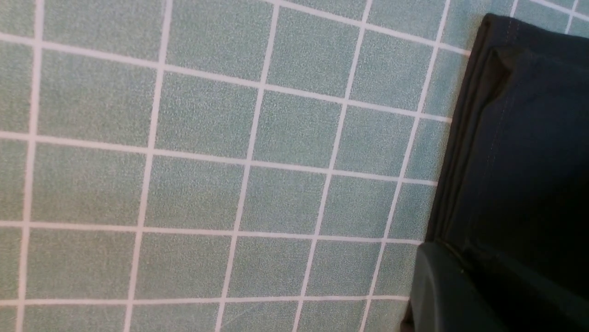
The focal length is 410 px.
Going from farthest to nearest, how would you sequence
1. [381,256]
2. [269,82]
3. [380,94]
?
[381,256] → [380,94] → [269,82]

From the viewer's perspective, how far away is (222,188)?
212mm

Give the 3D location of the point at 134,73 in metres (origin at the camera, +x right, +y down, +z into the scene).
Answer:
(-0.071, -0.043, 0.184)

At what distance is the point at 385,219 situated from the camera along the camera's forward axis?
0.836ft

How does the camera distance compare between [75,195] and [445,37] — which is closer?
[75,195]

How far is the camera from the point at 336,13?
209 mm

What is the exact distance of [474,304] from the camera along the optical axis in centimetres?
8.1

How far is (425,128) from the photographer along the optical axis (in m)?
0.25

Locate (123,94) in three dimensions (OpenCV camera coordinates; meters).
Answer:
(-0.077, -0.034, 0.185)

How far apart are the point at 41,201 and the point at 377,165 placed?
171 mm

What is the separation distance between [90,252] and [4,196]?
0.144 feet

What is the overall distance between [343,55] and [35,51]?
0.14m

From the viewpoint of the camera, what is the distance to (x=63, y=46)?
172mm

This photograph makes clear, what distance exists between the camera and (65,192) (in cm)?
18.7

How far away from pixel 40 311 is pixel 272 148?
0.14 metres

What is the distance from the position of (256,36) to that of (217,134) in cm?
5.0

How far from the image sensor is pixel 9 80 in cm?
16.8

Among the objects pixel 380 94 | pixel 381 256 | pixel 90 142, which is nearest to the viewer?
pixel 90 142

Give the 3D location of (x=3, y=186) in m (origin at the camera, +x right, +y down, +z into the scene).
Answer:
(-0.125, 0.007, 0.178)

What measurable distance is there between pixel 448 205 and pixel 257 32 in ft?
0.52

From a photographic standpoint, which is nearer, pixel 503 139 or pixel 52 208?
pixel 52 208

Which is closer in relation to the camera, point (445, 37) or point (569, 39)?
point (445, 37)

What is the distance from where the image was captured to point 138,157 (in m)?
0.19
